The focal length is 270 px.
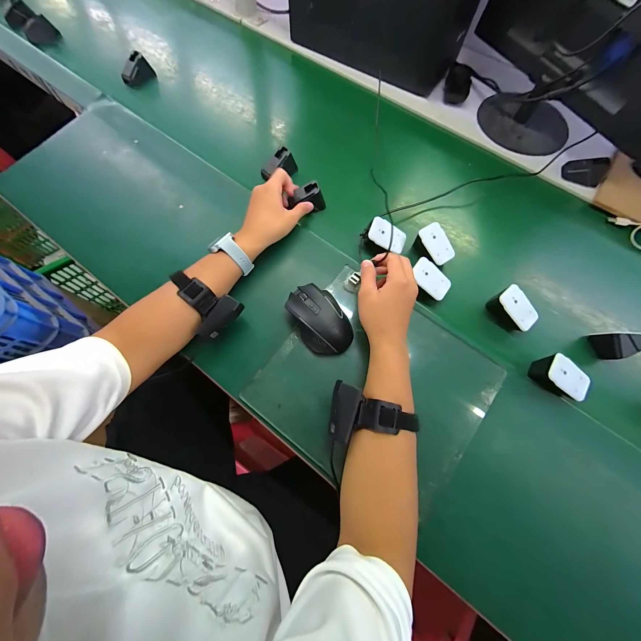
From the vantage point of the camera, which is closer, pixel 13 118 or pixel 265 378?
pixel 265 378

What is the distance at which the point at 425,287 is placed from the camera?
0.433 metres

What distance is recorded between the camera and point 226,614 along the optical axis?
24.0 cm

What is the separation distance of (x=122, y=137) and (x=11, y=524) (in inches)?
28.16

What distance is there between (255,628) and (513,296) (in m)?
0.500

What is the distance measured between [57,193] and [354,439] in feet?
2.323

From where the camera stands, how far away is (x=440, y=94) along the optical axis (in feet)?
2.046

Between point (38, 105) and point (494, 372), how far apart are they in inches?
70.05

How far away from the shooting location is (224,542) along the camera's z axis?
0.348m

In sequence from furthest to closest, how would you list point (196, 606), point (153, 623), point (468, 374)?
point (468, 374), point (196, 606), point (153, 623)

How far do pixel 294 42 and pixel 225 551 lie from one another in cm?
105.0

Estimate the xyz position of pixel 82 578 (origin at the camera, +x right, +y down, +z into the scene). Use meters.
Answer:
(-0.198, 0.214, 0.226)

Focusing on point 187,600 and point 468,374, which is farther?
point 468,374

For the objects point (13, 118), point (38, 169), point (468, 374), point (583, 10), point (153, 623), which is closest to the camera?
point (153, 623)

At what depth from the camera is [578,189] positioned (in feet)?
1.774

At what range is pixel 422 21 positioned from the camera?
21.74 inches

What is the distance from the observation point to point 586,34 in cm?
46.0

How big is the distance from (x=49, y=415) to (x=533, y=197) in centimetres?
81.2

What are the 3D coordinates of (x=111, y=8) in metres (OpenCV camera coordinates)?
(-0.667, -0.995, 0.866)

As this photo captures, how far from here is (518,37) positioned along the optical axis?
1.758 ft

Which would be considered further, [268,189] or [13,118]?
[13,118]

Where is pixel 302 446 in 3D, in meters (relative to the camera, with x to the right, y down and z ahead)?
(-0.025, 0.176, 0.379)

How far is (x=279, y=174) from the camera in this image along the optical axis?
447 mm
